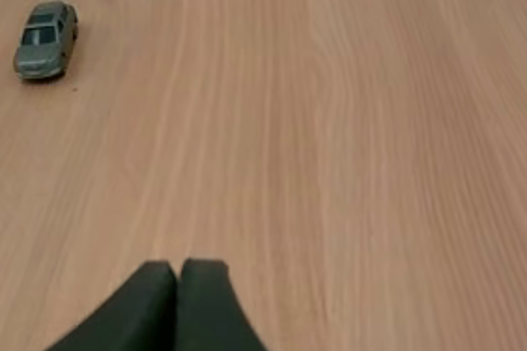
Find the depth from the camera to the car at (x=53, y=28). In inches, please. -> 16.0 inches
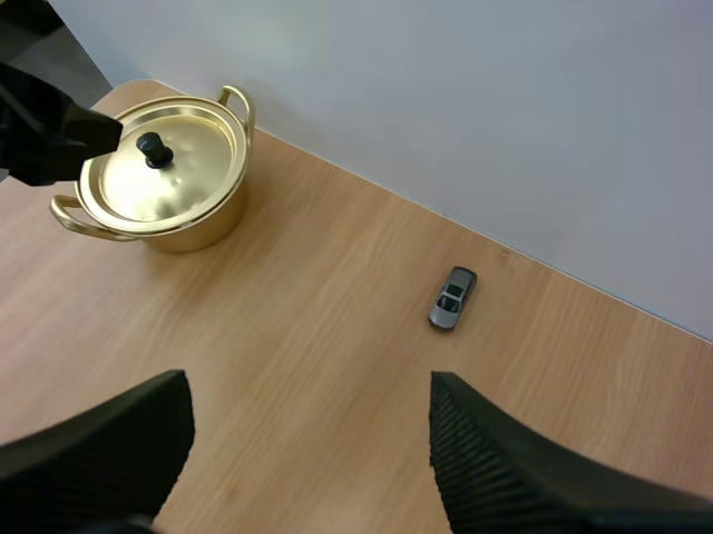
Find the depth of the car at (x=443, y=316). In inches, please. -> 15.6 inches
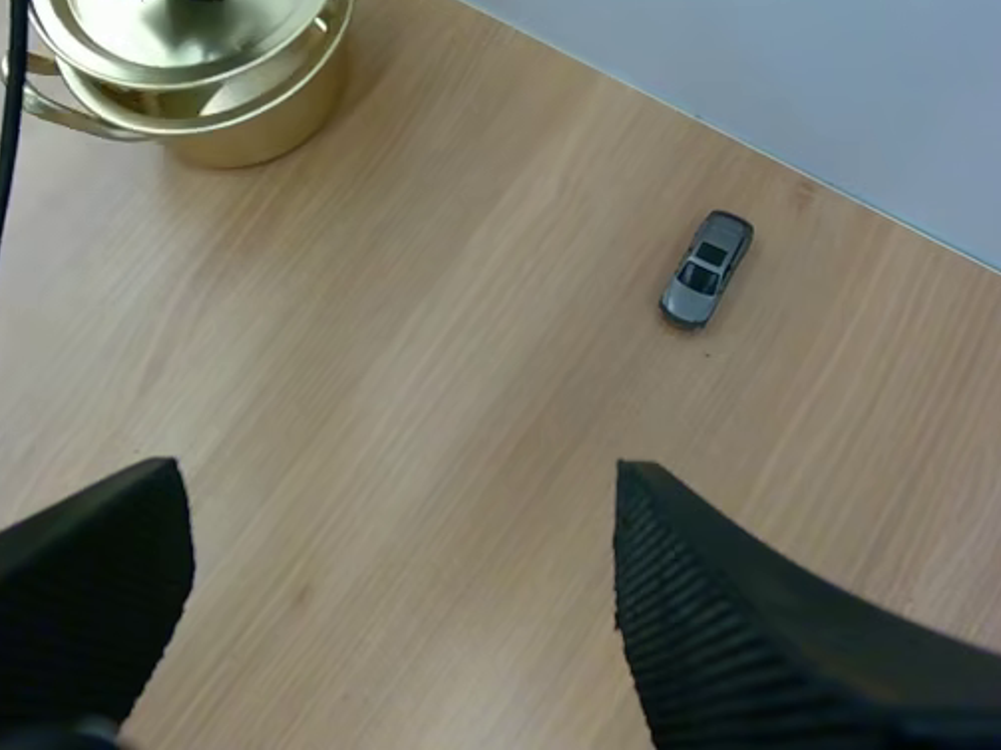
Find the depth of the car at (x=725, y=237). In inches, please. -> 15.5 inches
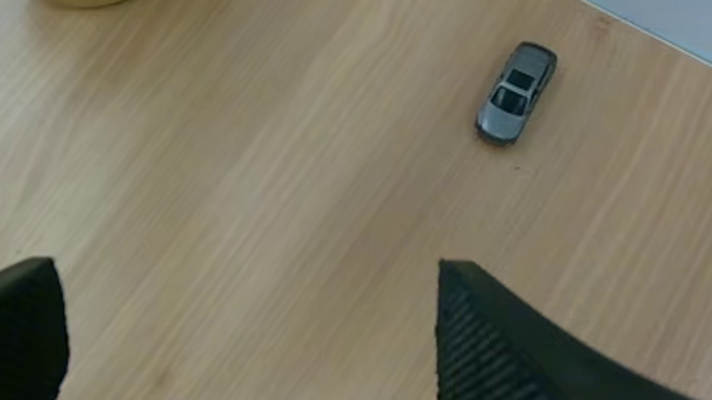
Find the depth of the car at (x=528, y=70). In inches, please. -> 15.4 inches
